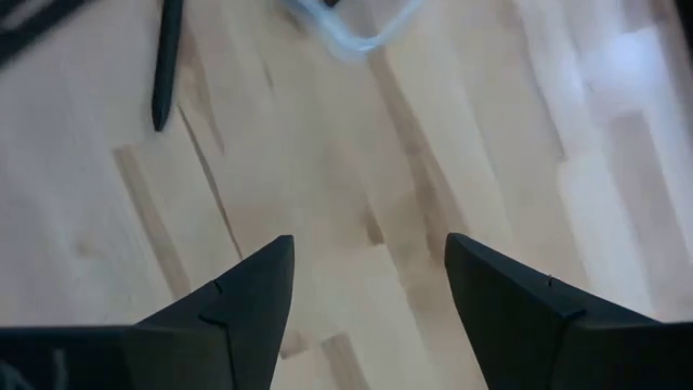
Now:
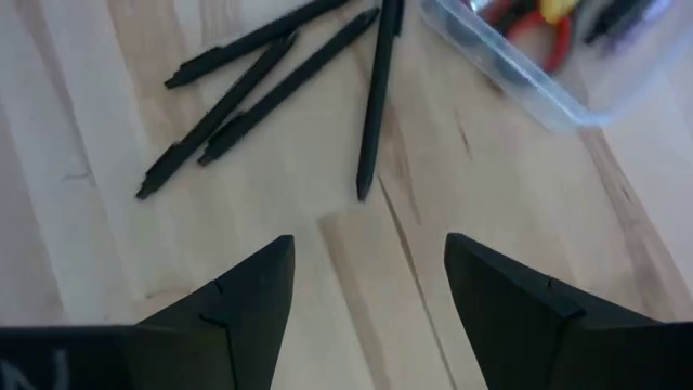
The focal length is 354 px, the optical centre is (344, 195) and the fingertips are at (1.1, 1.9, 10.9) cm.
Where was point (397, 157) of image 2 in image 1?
[197, 85]
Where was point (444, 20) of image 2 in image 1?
out of view
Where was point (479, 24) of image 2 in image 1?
out of view
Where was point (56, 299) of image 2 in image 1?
out of view
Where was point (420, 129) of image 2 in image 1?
[221, 58]
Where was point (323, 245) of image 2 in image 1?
[120, 179]
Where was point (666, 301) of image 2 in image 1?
[442, 216]
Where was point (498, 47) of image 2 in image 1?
out of view
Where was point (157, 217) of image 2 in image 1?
out of view
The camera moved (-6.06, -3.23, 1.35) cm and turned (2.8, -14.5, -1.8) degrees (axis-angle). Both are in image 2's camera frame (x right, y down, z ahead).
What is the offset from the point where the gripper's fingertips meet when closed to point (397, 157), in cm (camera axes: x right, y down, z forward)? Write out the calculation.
In image 1: (197, 85)
Lens distortion: small
Corrected for the turn = (197, 85) rotated by (-2.8, 14.5, 1.8) degrees = (298, 107)
Shift in x = 298 − 397 = -99 px
Pixels from centre = 298 − 344 = -46 px
Depth = (focal length × move right − pixels from centre × move ahead) / shift = (354 × (-6.06) − (-46) × 1.35) / (-99) = (-2145.24 − (-62.1)) / (-99) = -2083.14 / (-99) = 21.0 cm
Right of the camera = (x − centre x) × depth / focal length = (397 − 344) × 21.0 / 354 = 3.1 cm
Down from the camera = (y − centre y) × depth / focal length = (157 − 195) × 21.0 / 354 = -2.3 cm
From the fingertips = (right, down, depth) − fingertips = (3.1, -2.3, 21.0) − (1.1, 1.9, 10.9) = (2.0, -4.2, 10.1) cm
Between the fingers? no
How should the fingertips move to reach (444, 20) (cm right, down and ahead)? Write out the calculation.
In image 1: out of view, so can't triangulate
Depth ≈ 19.8 cm
Right of the camera = (x − centre x) × depth / focal length = (444 − 344) × 19.8 / 354 = 5.6 cm
Down from the camera = (y − centre y) × depth / focal length = (20 − 195) × 19.8 / 354 = -9.8 cm
From the fingertips = (right, down, depth) − fingertips = (5.6, -9.8, 19.8) − (1.1, 1.9, 10.9) = (4.5, -11.7, 8.9) cm
Between the fingers? no
